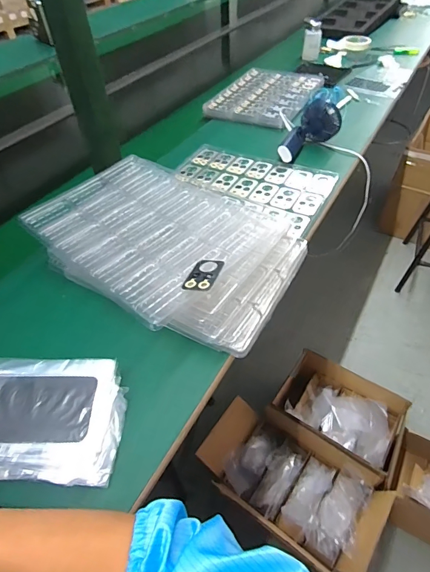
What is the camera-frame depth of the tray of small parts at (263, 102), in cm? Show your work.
Opposite edges: (203, 114), (323, 78)
True size across the line of sight: about 34.4 cm
Apparent size = sqrt((323 - 203)^2 + (114 - 78)^2) = 125 px
Focal length: about 370 px
Distance from the camera = focal length * true size / apparent size = 370 * 34.4 / 125 = 101.8 cm
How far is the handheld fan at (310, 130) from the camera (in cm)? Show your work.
Opposite edges: (279, 114), (341, 114)
True size across the line of sight: about 13.2 cm
Apparent size = 341 - 279 = 62 px
Distance from the camera = focal length * true size / apparent size = 370 * 13.2 / 62 = 78.8 cm
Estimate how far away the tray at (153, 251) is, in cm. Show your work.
Opposite edges: (20, 217), (284, 232)
True size across the line of sight: about 39.6 cm
Apparent size = sqrt((284 - 20)^2 + (232 - 217)^2) = 264 px
Distance from the camera = focal length * true size / apparent size = 370 * 39.6 / 264 = 55.5 cm
